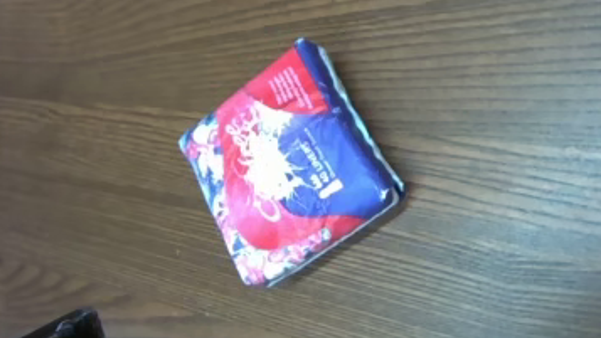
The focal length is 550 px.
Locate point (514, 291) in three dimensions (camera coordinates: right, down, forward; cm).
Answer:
(13.9, 8.0, 34.4)

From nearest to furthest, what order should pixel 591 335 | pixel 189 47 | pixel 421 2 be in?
1. pixel 591 335
2. pixel 421 2
3. pixel 189 47

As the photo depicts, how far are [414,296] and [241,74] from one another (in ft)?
0.762

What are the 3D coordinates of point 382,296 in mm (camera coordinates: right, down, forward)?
(59, 90, 387)

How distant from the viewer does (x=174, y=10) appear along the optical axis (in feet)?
1.694

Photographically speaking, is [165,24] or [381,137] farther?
[165,24]

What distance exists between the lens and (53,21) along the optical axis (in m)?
0.599

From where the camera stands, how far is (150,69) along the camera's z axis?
0.522 m

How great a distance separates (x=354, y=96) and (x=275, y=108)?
0.071 m

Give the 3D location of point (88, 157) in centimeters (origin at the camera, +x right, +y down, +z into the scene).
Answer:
(-20.0, -1.2, 54.7)

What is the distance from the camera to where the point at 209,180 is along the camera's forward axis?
398 mm

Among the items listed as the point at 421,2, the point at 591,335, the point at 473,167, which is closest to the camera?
the point at 591,335

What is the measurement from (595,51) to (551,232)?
0.401ft

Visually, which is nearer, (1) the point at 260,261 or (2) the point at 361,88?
(1) the point at 260,261

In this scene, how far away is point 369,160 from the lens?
35.1 cm

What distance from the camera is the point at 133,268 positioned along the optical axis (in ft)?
1.649

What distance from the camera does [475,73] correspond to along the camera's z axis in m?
0.371

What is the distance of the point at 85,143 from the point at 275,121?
25.9 centimetres

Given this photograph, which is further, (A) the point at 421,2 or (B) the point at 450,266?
(A) the point at 421,2

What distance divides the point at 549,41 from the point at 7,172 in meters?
0.540

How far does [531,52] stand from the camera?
353mm

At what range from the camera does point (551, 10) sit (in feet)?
1.144

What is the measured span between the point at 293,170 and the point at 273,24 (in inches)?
6.12
